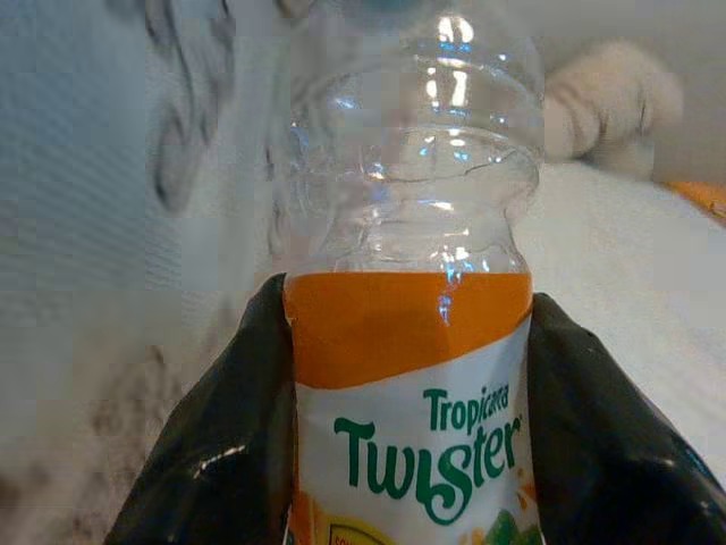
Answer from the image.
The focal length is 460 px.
**Question:** I'd like the distance from the camera to the spot at x=377, y=309. In centimetres, please. Leave out the unit.
**Answer:** 7.2

**Question:** Please tell me the depth of the spot at x=410, y=335 as seen from the camera. In centimetres, please. Leave out the unit.
**Answer:** 7.2

**Question:** Any idea how far the spot at x=371, y=363 is from the spot at x=328, y=409 in centimetres? Leave out the unit.
**Answer:** 1.1

**Question:** How far does the spot at x=388, y=345 lie from the point of view of this shot in centimetres? Leave out the unit.
**Answer:** 7.2

